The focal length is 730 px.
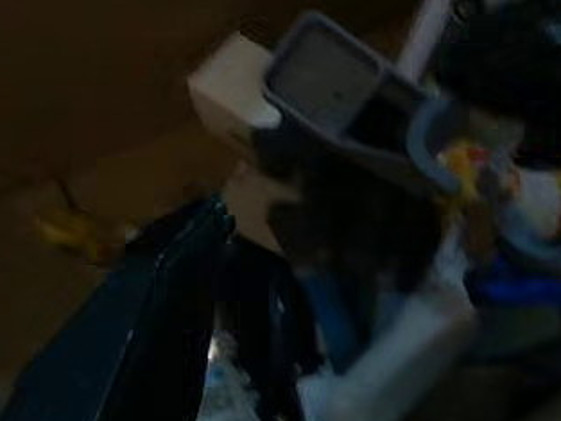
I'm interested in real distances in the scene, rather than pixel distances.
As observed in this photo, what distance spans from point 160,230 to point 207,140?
389 mm

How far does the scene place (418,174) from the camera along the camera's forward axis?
0.29m

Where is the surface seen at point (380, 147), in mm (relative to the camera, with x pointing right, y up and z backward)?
(44, 28, -321)

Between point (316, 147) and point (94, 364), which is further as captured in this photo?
point (316, 147)

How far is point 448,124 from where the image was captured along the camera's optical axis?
29.8 centimetres

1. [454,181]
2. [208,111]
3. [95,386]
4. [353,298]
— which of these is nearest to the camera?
[95,386]

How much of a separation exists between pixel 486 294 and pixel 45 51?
0.26 m

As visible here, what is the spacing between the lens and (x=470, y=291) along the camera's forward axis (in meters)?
0.32

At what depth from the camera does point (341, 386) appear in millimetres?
331

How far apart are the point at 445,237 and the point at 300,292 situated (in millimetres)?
84

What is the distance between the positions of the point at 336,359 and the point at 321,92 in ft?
0.41

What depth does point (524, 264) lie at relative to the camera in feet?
1.13

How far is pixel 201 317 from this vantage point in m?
0.10

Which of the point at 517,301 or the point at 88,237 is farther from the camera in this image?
the point at 88,237

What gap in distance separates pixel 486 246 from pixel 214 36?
213 mm

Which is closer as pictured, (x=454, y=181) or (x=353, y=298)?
(x=454, y=181)

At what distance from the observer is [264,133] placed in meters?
0.40

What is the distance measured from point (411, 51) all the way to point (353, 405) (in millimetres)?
215

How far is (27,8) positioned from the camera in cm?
36.9

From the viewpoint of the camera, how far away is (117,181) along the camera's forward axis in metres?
0.48

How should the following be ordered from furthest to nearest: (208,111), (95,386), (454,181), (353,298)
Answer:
1. (208,111)
2. (353,298)
3. (454,181)
4. (95,386)

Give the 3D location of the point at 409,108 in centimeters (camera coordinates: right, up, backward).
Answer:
(5.8, 4.5, -32.2)

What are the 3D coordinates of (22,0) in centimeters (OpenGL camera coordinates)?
(-12.3, 10.1, -36.5)
